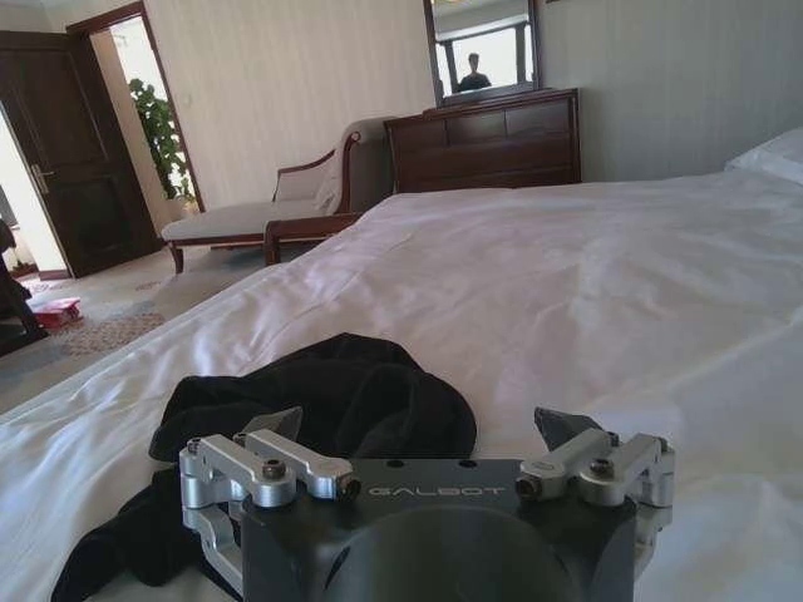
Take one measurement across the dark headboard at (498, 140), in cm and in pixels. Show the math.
Physical size ≈ 110.8 cm
Edge pixels: (392, 148), (579, 135)
Apparent size = √((579 - 392)² + (148 - 135)²) = 187 px
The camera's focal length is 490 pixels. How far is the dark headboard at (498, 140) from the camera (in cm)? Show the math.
Distance = focal length × physical size / apparent size = 490 × 110.8 / 187 = 290.3 cm
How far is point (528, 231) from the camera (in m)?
0.99
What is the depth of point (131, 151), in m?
4.71
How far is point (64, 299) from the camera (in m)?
3.73
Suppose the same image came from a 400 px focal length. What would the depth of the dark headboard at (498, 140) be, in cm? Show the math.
Distance = focal length × physical size / apparent size = 400 × 110.8 / 187 = 237.0 cm
